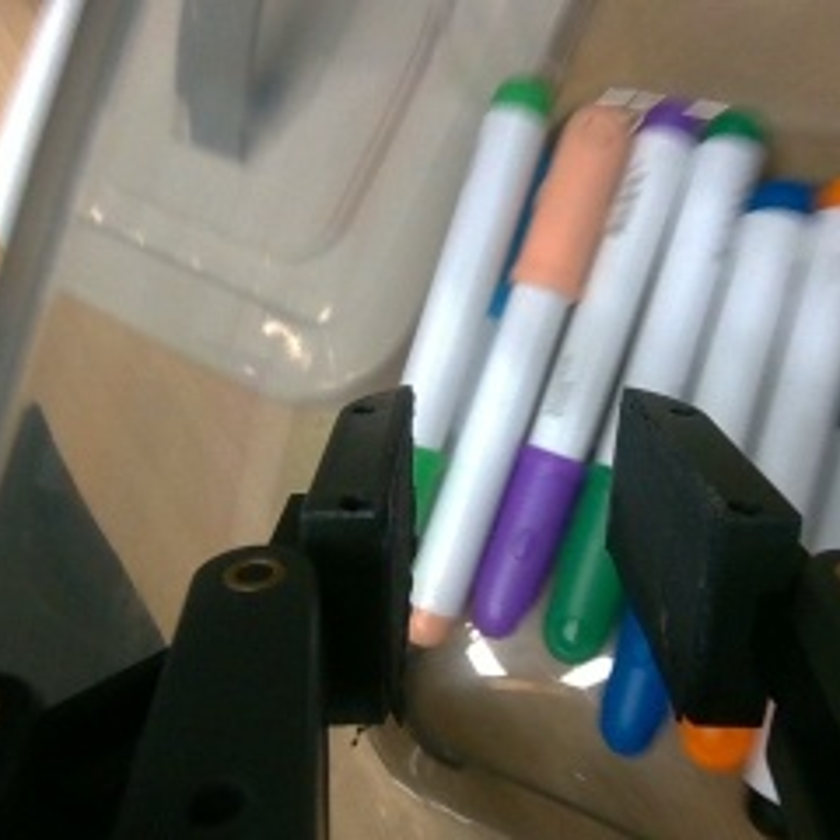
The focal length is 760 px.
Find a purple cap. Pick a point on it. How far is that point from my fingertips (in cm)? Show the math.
Where the fingertips would meet: at (499, 463), depth ≈ 11.2 cm
Purple cap: at (547, 477), depth ≈ 18.1 cm
Ahead = object depth - fingertip depth = 18.1 - 11.2 = 6.9 cm
Right of the fingertips ≈ 1.7 cm
Down from the fingertips ≈ 0.8 cm
Total distance = √(ahead² + right² + down²) = √(6.9² + 1.7² + 0.8²) = 7.2 cm
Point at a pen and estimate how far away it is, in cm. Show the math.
Location: (582, 180)
Edge pixels: (424, 646), (606, 106)
Size in the image = √((606 - 424)² + (646 - 106)²) = 570 px
Real size ≈ 13.5 cm
Distance from the camera = focal length · real size / size in the image = 760 · 13.5 / 570 = 18.0 cm
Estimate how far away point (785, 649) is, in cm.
7.0
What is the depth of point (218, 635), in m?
0.064
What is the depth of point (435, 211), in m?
0.209
